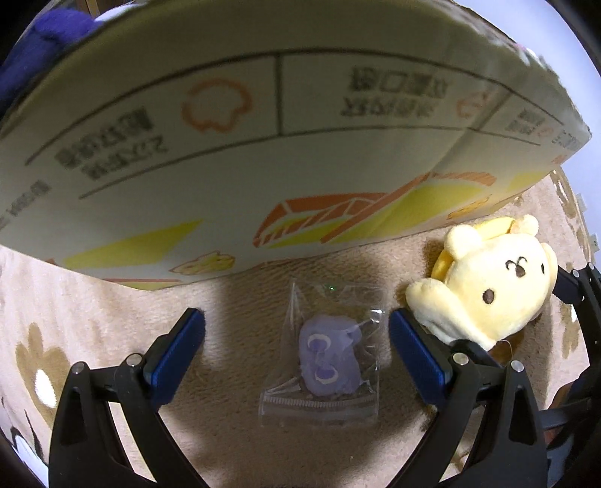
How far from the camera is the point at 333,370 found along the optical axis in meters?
0.085

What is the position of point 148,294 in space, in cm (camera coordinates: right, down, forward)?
(-7.2, 2.4, 9.3)

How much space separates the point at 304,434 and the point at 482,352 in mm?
85

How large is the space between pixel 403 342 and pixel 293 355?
0.155ft

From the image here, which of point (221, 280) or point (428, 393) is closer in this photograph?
point (428, 393)

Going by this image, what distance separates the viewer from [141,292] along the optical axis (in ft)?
0.306

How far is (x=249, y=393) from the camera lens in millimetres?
83

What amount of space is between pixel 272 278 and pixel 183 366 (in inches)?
2.13

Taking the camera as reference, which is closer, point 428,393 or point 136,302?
point 428,393

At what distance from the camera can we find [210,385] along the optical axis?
0.273ft

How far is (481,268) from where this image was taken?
73mm

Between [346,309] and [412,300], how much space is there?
0.096ft

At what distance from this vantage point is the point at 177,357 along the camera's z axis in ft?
0.236

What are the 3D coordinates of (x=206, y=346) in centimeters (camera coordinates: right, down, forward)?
(-4.0, 4.4, 8.9)

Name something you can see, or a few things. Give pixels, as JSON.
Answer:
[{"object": "cardboard box", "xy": [263, 150]}, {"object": "clear bag", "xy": [329, 359]}]

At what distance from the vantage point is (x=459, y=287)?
0.077 m

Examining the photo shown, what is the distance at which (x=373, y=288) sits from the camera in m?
0.101

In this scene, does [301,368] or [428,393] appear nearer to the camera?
[428,393]
